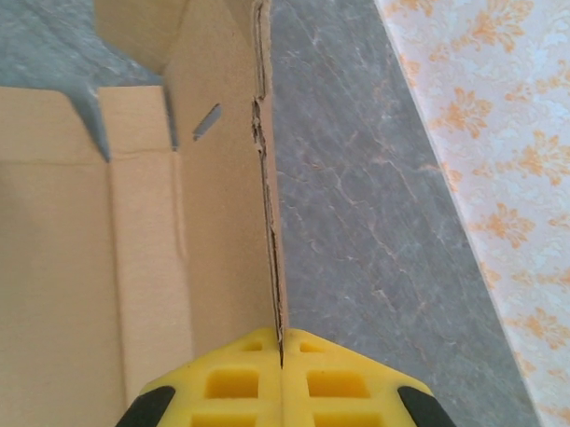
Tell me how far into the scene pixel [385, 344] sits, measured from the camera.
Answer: Roughly 37.3cm.
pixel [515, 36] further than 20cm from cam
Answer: Yep.
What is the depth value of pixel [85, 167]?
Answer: Roughly 24.1cm.
